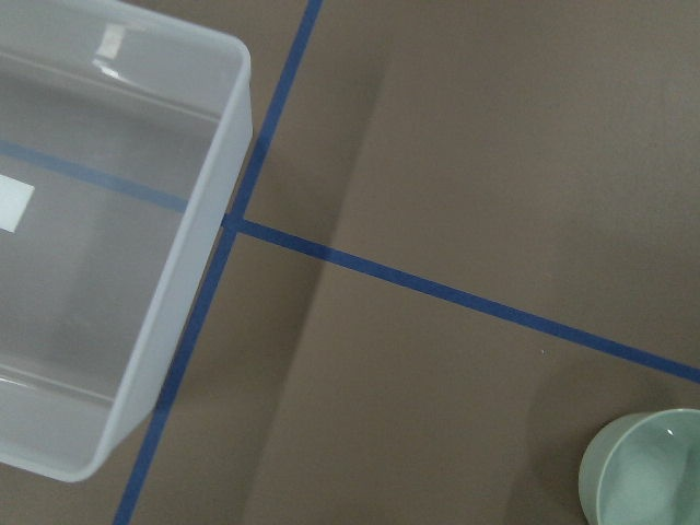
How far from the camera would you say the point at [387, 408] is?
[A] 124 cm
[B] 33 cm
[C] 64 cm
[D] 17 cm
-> B
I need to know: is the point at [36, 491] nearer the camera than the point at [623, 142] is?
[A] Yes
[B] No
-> A
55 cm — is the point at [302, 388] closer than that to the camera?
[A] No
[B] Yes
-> B
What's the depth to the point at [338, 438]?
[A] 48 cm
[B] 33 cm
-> B
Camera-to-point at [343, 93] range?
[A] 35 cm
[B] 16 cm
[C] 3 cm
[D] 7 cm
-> A
